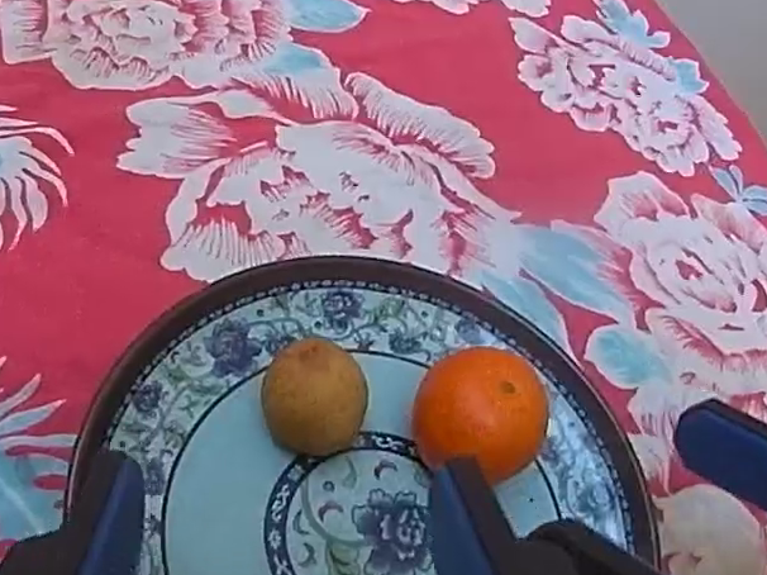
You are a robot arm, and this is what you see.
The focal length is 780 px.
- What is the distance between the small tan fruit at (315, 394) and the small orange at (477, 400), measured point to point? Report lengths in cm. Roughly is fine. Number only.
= 4
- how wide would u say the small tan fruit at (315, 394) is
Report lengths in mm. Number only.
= 25
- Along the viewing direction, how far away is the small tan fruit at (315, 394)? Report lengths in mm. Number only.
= 175
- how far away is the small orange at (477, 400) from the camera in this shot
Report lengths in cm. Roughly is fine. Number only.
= 18
